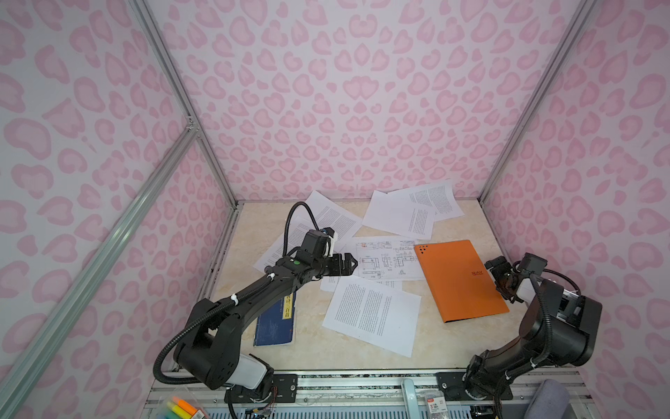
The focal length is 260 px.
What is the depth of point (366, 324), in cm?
86.8
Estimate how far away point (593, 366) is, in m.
0.726
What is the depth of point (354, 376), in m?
0.780
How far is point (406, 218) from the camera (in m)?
1.160
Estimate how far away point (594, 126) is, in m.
0.720
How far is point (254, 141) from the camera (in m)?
1.032
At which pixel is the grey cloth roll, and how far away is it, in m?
(550, 400), 0.695 m
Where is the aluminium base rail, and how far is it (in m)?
(405, 389), 0.707 m
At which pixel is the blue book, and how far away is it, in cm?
(275, 327), 85.4 cm
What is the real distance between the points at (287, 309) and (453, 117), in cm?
90.8
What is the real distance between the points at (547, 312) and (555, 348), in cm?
6.5
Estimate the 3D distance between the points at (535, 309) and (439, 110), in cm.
73.1
